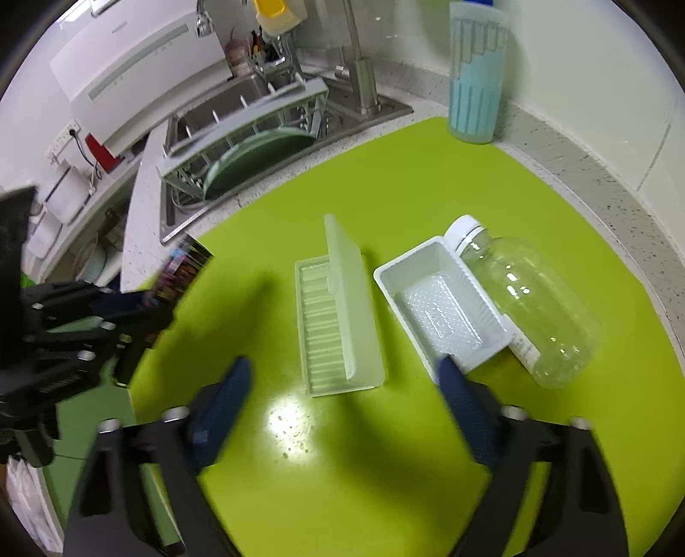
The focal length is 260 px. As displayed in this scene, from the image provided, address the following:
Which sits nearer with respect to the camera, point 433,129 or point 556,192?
point 556,192

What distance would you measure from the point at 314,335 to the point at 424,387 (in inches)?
3.35

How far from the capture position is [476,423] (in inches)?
2.82

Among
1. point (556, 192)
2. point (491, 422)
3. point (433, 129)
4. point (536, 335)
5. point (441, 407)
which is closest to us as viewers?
point (491, 422)

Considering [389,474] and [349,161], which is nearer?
[389,474]

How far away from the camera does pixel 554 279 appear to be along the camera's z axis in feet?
0.398

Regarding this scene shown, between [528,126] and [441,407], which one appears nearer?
[441,407]

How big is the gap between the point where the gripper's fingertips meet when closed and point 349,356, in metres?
0.006

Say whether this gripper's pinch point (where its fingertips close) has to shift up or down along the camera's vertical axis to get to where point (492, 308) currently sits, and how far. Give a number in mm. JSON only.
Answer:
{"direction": "up", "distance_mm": 26}

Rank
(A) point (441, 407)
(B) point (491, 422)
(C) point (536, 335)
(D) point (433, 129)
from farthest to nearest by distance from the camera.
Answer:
(D) point (433, 129) > (A) point (441, 407) > (C) point (536, 335) > (B) point (491, 422)

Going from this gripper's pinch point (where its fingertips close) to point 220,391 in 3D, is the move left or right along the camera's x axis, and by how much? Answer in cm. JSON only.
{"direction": "left", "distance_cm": 4.6}

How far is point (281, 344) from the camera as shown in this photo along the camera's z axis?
7.48 inches

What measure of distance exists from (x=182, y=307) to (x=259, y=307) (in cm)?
9.1

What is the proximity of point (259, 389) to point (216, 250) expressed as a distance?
15.0 cm

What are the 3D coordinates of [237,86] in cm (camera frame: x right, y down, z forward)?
(-37.2, -69.9, 64.5)

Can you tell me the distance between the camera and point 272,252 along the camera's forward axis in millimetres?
231

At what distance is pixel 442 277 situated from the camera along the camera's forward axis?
182mm

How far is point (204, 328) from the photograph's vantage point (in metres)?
0.207

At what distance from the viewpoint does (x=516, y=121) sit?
221 millimetres

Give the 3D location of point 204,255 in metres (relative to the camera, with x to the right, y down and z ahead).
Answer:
(-0.093, -0.023, 0.155)

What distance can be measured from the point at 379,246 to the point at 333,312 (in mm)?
68

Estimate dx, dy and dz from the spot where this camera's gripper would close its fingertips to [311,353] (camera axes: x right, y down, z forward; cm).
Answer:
(-2.5, 0.8, 5.2)

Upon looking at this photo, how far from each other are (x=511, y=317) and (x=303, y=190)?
8.94 inches

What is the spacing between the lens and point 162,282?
0.140 metres

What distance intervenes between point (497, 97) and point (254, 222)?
1.000 ft

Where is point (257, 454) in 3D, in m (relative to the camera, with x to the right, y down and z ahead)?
(-0.063, 0.117, 0.154)

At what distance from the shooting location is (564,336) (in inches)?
4.42
